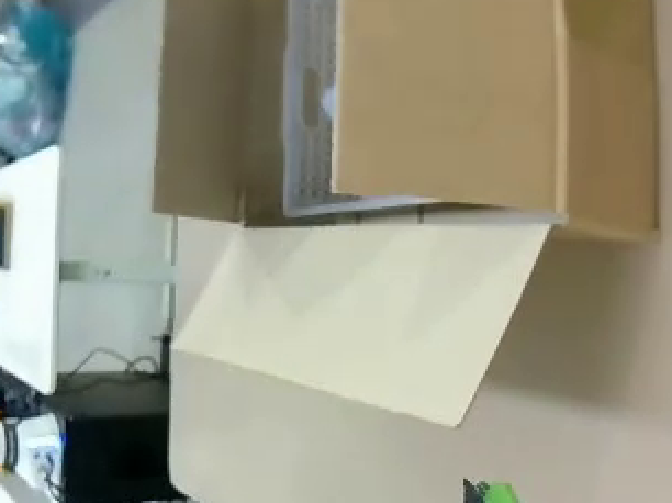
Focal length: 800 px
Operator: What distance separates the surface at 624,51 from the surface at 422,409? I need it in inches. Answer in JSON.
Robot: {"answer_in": 9.6}
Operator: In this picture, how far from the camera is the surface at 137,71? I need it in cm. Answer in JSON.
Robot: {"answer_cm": 307.4}
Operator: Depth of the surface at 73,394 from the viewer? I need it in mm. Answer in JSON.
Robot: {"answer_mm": 1952}
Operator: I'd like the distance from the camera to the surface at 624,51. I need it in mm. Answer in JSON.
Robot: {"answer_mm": 453}
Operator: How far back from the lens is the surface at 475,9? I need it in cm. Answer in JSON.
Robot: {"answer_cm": 40.7}
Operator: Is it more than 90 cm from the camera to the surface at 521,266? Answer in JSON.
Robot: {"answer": false}
